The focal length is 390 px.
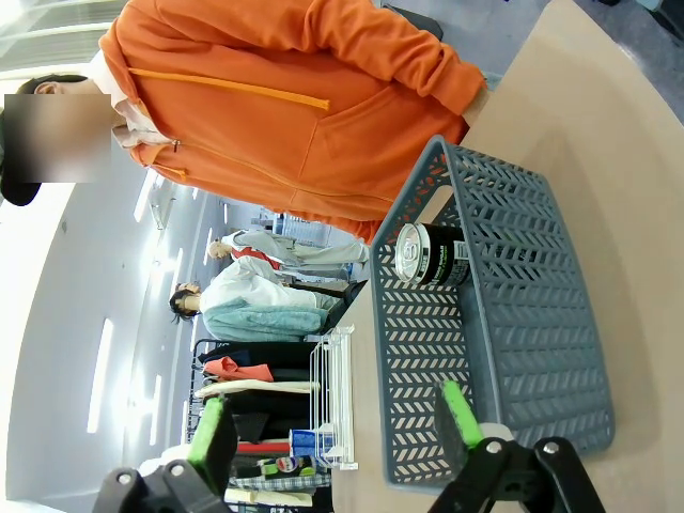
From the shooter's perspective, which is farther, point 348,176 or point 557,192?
point 348,176

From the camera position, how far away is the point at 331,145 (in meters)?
0.594

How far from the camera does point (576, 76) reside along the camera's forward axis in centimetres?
33.3

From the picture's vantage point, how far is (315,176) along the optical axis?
2.045 feet

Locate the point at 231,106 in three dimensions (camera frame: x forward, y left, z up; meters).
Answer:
(0.548, 0.161, 0.249)

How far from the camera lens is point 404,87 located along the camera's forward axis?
559 millimetres

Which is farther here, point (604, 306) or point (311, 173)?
point (311, 173)

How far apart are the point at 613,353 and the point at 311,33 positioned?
1.720 ft

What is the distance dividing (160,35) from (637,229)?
2.110 feet

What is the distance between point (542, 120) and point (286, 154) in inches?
15.03

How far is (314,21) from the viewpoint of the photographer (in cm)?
46.2

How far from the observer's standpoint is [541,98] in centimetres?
40.0

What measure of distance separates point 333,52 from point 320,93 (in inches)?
2.60

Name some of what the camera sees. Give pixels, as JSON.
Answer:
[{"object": "dark grey-blue basket", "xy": [534, 322]}]

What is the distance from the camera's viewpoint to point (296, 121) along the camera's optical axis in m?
0.568

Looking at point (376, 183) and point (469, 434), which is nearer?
point (469, 434)

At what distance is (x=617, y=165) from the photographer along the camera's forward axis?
0.946 feet

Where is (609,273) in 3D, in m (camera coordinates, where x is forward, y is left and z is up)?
(0.294, -0.248, -0.004)
